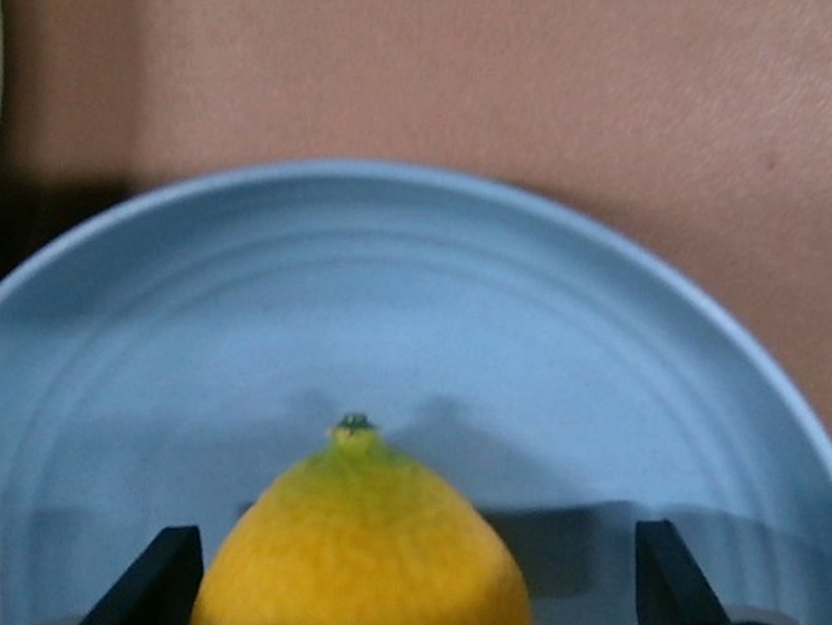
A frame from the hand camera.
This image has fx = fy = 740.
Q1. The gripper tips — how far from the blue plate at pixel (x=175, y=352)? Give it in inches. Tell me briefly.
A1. 2.6 inches away.

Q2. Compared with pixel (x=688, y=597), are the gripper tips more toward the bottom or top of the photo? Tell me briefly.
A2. The gripper tips are nearer the top of the photo than pixel (x=688, y=597).

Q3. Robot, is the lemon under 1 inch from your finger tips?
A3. no

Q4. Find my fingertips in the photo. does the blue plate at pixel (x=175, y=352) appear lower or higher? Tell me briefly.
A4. In the photo, the blue plate at pixel (x=175, y=352) appears higher than the fingertips.

